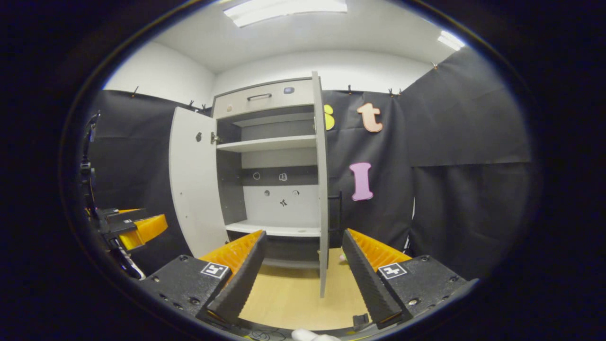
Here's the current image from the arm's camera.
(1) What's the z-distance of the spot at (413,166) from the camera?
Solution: 101.2 centimetres
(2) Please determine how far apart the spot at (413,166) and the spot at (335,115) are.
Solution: 80.8 centimetres
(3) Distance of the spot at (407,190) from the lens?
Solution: 105.9 centimetres
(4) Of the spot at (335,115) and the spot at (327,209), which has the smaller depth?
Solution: The spot at (327,209)
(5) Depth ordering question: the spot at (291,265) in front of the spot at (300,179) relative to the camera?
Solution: Yes
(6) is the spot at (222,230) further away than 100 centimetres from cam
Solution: No
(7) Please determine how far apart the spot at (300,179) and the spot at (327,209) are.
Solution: 57.7 centimetres
